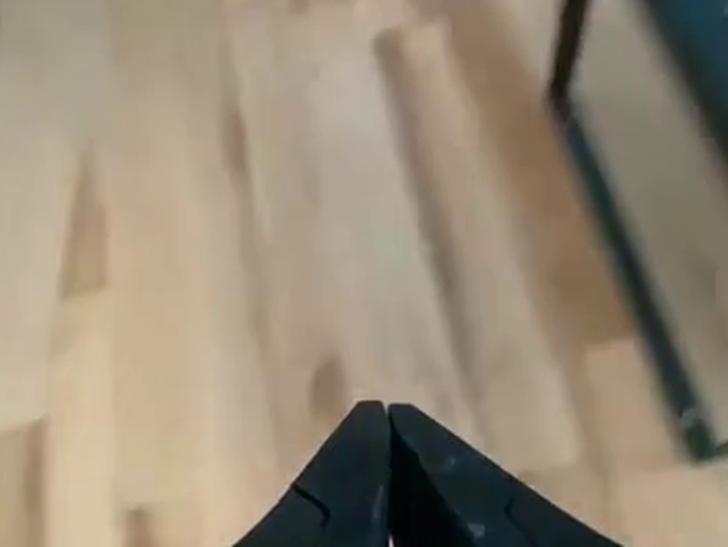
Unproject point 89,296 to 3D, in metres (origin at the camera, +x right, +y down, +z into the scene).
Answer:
(-0.162, 0.013, 0.385)

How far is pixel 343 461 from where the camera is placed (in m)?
0.080

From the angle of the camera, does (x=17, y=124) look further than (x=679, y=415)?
Yes

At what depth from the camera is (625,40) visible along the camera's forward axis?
399 millimetres

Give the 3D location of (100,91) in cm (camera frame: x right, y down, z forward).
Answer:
(-18.3, -12.5, 46.0)

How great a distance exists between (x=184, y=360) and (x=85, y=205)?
135 millimetres

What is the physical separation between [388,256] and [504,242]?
2.40 inches

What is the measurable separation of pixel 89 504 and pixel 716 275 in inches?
13.03

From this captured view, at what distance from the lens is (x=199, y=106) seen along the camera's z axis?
0.437 meters

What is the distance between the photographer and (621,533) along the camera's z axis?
283 millimetres

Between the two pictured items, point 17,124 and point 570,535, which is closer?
point 570,535

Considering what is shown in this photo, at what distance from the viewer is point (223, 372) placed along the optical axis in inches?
13.72

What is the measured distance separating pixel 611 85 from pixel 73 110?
0.346m

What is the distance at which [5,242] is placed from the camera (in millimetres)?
415

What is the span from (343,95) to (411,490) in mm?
364

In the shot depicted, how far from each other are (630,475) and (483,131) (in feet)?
0.659

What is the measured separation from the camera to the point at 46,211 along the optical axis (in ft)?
1.378

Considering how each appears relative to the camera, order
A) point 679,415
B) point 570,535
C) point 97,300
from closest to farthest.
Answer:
point 570,535 < point 679,415 < point 97,300

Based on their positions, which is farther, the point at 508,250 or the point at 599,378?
the point at 508,250

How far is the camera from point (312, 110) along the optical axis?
0.418 meters

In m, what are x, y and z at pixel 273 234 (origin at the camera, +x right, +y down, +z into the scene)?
(-0.052, -0.022, 0.382)

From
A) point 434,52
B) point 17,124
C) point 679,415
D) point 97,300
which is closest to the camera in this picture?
point 679,415

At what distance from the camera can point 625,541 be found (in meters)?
0.281
